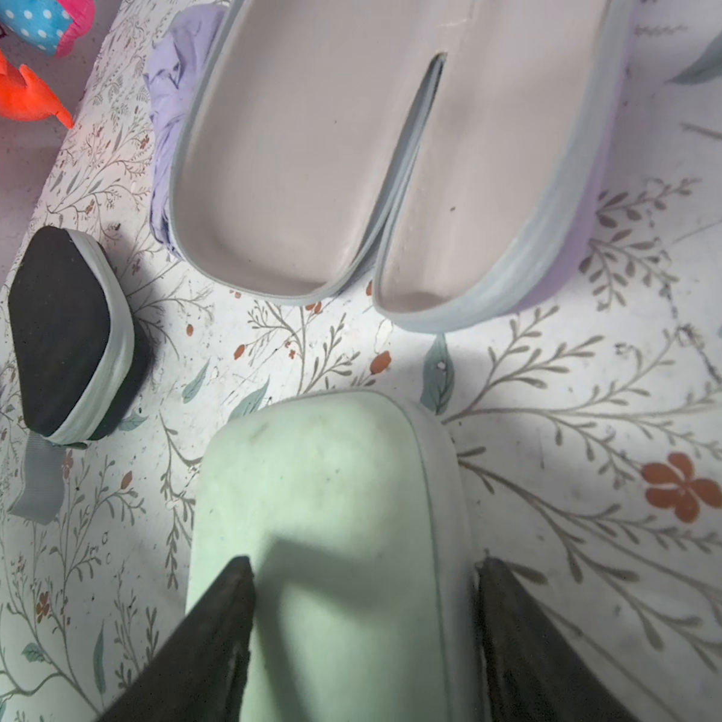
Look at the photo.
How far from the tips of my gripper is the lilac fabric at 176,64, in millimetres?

about 250 mm

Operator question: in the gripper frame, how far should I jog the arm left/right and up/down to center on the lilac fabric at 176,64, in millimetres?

104 mm to the left / 121 mm up

